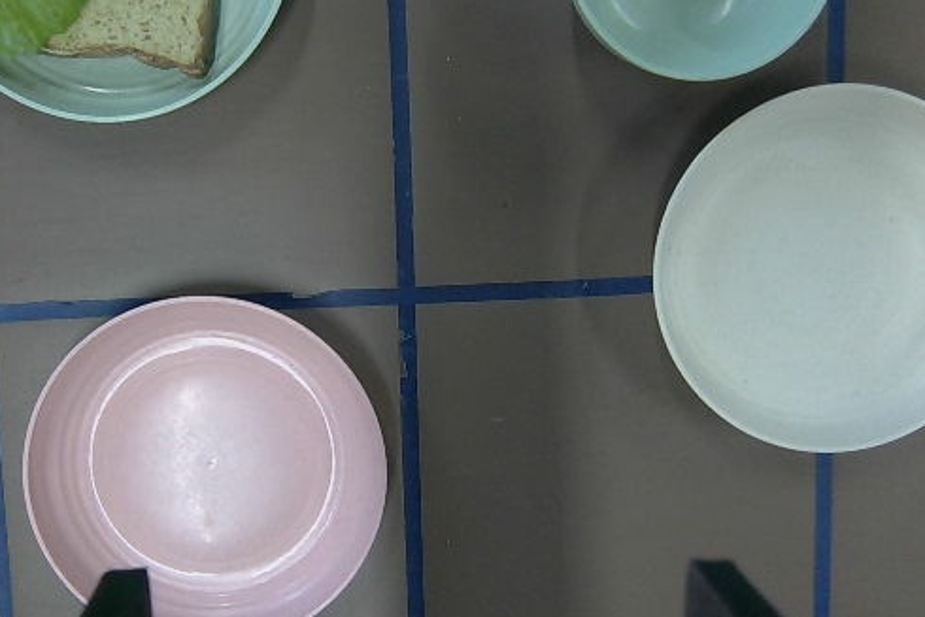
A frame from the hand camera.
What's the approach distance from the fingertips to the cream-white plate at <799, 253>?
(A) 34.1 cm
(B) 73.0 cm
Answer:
A
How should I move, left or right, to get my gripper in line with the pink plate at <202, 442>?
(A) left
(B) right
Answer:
A
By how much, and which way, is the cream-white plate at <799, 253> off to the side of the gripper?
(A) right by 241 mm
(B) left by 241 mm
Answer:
A
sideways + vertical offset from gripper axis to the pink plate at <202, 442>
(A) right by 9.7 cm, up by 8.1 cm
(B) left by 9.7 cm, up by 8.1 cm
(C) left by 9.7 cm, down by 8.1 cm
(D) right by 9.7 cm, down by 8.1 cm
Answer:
C
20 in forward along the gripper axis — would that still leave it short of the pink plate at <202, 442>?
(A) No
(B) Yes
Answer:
A
